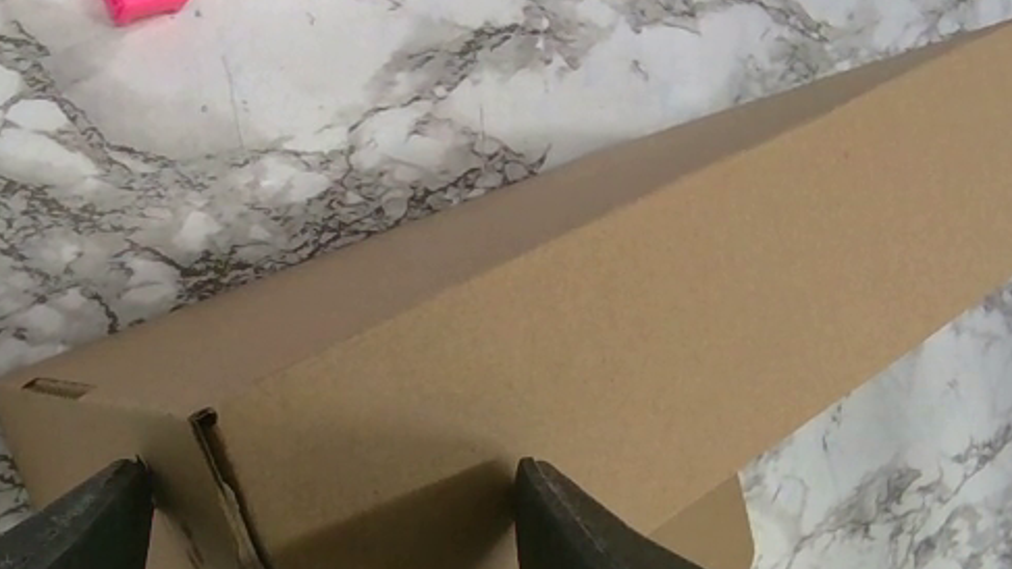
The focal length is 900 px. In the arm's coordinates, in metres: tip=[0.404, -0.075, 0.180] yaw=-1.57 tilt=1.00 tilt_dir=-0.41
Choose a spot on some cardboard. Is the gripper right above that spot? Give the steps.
Cardboard: at (618, 318)
Where the gripper would land: (328, 479)
Gap right in the image ≈ 0.048 m
Gap up in the image ≈ 0.027 m
Image right, in the arm's axes = (cos(yaw), sin(yaw)) = (cos(-1.57), sin(-1.57)) = (0.001, -1.000)
Image up, in the arm's axes = (-sin(yaw), cos(yaw)) = (1.000, 0.001)
Move = gap right × image right + gap up × image up = 0.048 × (0.001, -1.000) + 0.027 × (1.000, 0.001) = (0.027, -0.048) m
Goal = tip + move = (0.404, -0.075) + (0.027, -0.048) = (0.431, -0.123) m
Distance to move = √(0.027² + (-0.048)²) = 0.055 m
Lined up (within 0.02 m)? 0.055 ≥ 0.02, so no
